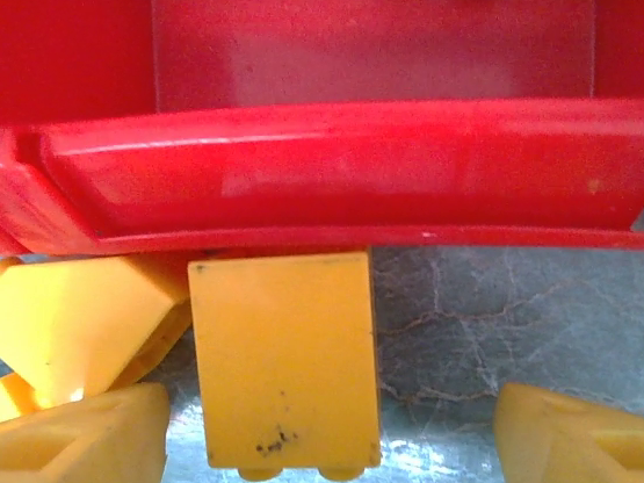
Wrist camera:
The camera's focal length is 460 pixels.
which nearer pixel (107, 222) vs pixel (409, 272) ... Pixel (107, 222)
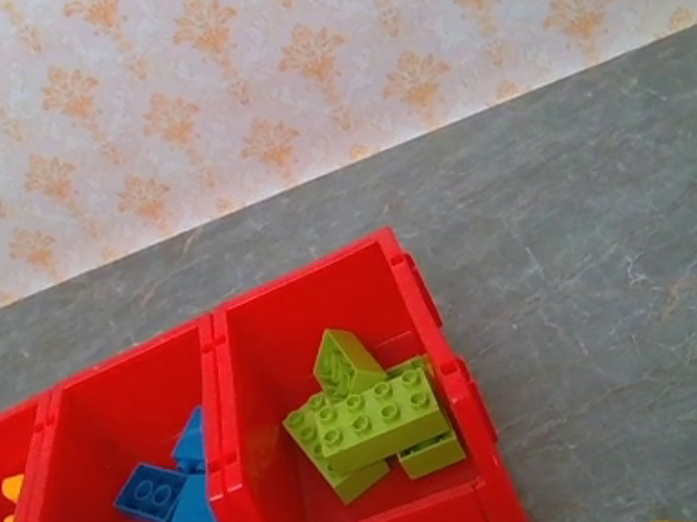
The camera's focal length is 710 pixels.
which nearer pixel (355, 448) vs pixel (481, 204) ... Pixel (355, 448)
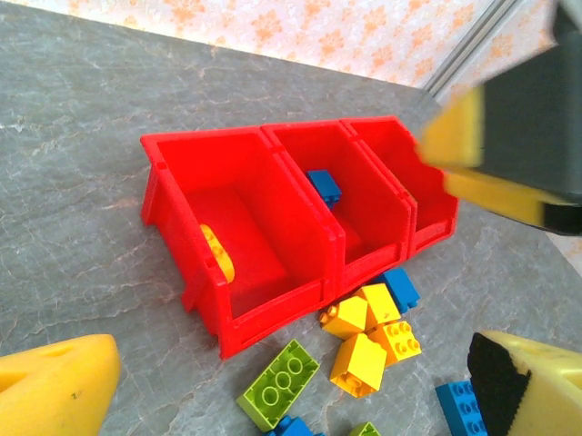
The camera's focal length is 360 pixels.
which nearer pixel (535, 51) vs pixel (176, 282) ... Pixel (176, 282)
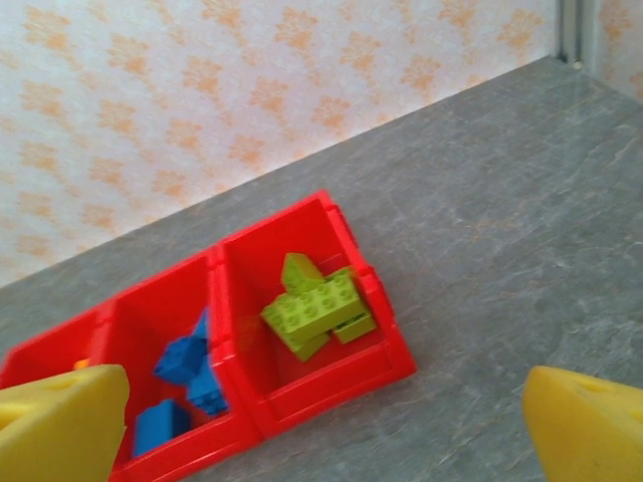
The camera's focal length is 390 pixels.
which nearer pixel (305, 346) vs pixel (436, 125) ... Pixel (305, 346)
